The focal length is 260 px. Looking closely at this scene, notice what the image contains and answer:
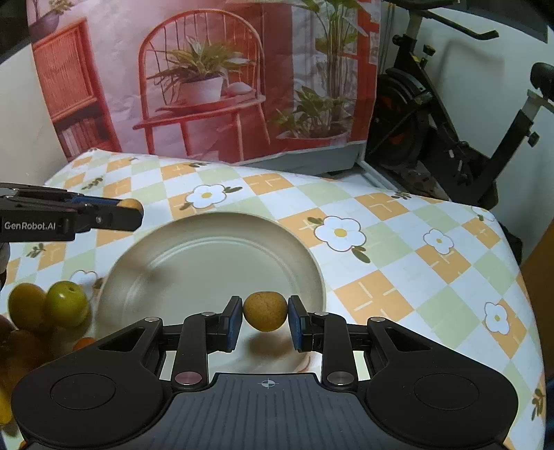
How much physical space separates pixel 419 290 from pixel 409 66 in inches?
40.73

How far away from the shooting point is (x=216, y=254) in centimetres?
25.2

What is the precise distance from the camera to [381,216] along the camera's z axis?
29.0cm

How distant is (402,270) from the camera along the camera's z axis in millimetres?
230

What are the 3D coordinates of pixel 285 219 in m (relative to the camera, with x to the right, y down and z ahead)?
(0.022, -0.026, 0.293)

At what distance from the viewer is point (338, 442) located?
0.035 meters

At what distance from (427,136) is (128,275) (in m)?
1.125

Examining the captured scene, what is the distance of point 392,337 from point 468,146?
2.639ft

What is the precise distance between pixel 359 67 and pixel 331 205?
86.4 centimetres

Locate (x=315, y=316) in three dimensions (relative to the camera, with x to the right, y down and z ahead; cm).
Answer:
(2.1, 3.2, 10.6)

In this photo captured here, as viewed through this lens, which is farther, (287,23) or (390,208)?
(287,23)

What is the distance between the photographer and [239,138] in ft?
2.895

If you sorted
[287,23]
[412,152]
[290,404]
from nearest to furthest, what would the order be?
[290,404]
[287,23]
[412,152]

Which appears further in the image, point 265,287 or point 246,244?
point 246,244

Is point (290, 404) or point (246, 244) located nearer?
point (290, 404)

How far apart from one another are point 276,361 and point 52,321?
213 mm

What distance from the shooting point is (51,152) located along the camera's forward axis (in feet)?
2.404

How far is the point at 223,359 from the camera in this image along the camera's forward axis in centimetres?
17.9

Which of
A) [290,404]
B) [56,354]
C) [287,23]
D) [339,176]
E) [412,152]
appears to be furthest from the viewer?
[339,176]

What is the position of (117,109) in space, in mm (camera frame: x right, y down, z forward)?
(-466, -417, 642)

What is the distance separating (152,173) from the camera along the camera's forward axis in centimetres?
39.3

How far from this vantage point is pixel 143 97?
2.152 feet

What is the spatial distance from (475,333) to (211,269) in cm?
26.2
